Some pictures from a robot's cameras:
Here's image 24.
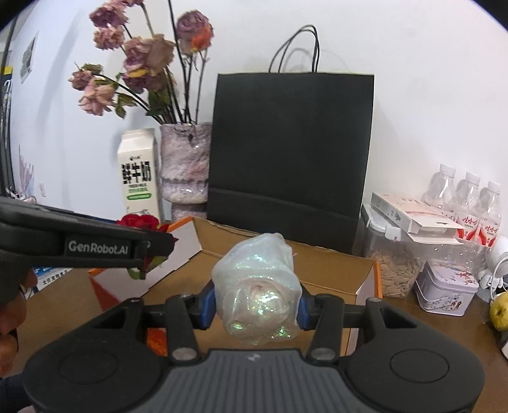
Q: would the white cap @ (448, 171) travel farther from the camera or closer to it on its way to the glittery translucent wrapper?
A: Closer
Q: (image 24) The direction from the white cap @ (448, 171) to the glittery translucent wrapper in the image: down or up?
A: Down
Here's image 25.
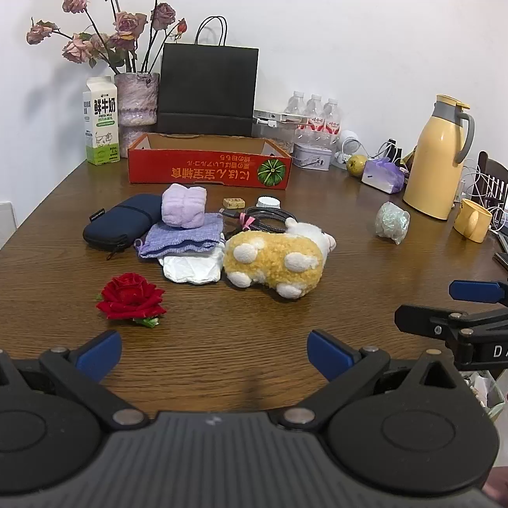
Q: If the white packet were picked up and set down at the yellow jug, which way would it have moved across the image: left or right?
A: Right
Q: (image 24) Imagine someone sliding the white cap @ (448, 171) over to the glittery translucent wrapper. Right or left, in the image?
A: Left
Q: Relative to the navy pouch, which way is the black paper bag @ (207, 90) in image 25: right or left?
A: Right
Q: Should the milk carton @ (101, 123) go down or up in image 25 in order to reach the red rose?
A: Down
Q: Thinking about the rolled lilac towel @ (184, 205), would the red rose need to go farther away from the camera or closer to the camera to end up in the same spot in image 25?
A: Farther
